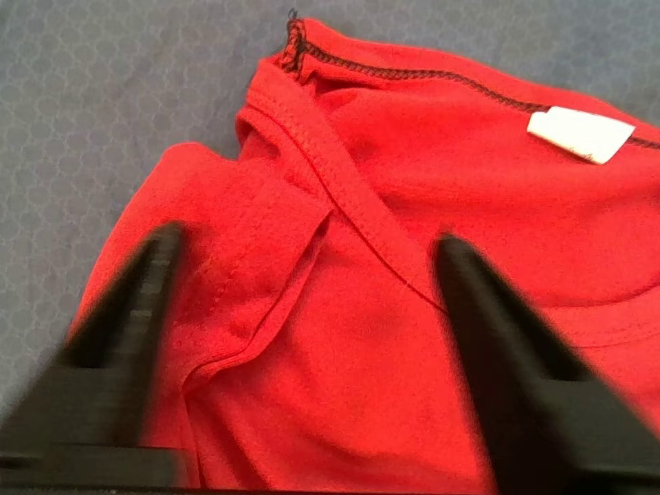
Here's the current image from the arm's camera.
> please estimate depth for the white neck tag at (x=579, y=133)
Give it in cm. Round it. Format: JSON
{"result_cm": 16}
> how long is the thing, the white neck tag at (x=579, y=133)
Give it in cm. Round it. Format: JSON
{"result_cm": 3}
